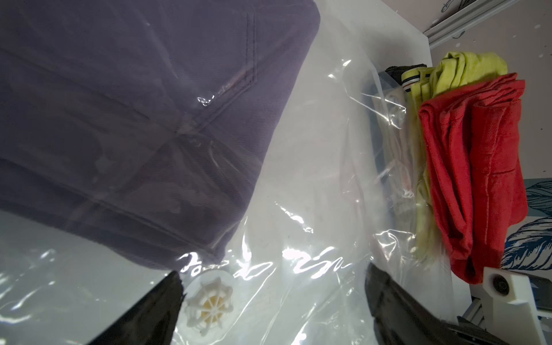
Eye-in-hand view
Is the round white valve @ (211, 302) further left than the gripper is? yes
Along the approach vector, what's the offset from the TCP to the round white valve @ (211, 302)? The round white valve @ (211, 302) is 4.3 cm ahead.
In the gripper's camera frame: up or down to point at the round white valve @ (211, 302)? Shift down.
